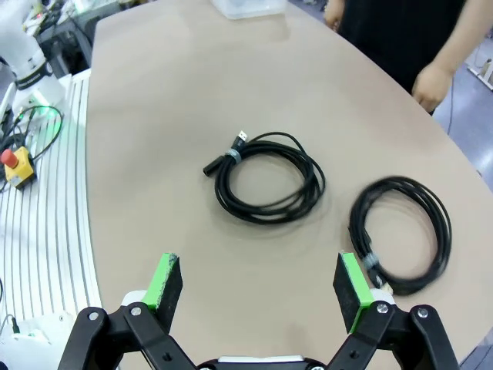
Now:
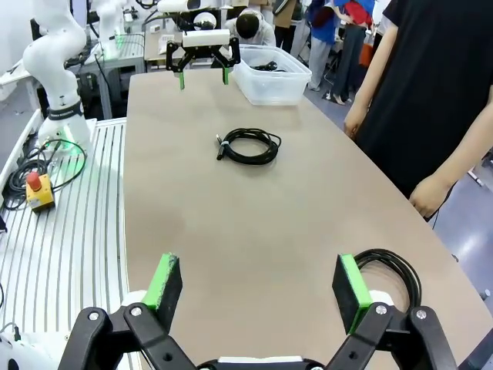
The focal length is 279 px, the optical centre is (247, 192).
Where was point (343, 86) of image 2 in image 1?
out of view
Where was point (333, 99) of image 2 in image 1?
hidden
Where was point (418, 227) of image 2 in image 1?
[441, 144]
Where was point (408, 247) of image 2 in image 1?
[432, 171]
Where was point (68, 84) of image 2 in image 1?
[28, 48]
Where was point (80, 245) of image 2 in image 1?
[63, 213]
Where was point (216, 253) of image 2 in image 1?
[190, 203]
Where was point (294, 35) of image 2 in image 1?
out of view
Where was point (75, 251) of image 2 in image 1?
[60, 221]
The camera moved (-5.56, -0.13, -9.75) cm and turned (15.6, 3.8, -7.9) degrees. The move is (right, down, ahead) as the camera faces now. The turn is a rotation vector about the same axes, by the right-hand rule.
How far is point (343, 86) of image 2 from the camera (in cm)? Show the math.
In image 1: out of view, so can't triangulate
Depth ≈ 307.5 cm
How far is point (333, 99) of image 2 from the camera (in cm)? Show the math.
In image 1: hidden, so can't triangulate
Depth ≈ 319.1 cm
